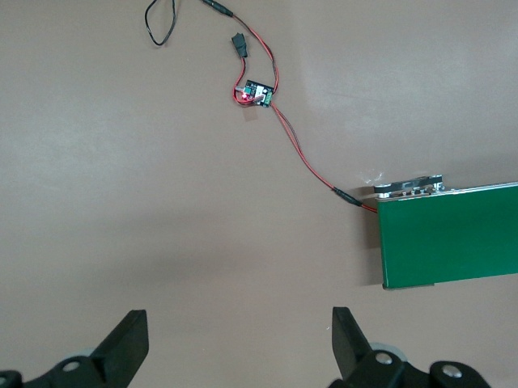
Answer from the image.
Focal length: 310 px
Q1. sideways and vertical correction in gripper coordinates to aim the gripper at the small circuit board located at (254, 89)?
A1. 2 mm left, 215 mm up.

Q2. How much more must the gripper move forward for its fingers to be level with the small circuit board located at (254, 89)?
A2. 395 mm.

